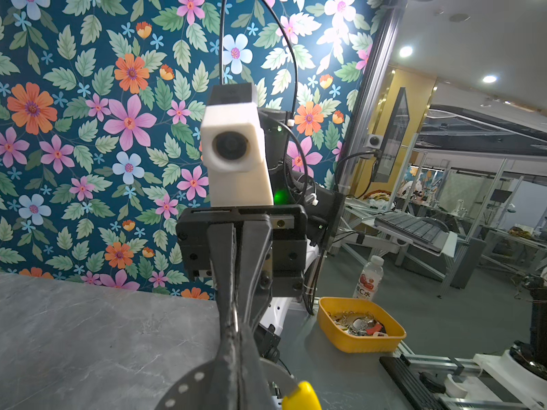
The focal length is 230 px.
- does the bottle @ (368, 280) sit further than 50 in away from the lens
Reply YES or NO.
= NO
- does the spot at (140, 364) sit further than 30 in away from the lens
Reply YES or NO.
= NO
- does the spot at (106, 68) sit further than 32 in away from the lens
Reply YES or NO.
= NO
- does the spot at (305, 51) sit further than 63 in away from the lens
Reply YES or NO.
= NO
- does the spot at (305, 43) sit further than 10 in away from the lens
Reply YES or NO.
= YES
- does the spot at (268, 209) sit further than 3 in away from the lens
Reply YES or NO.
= YES
